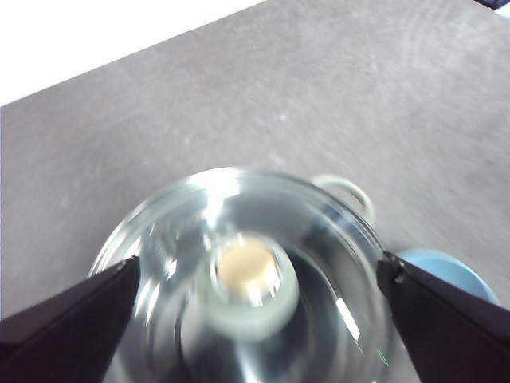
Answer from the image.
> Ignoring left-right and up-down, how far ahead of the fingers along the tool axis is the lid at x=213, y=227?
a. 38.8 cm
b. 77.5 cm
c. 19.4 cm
c
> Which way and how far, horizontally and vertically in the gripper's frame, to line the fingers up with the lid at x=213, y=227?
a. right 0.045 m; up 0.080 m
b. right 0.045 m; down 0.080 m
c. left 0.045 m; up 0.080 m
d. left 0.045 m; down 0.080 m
d
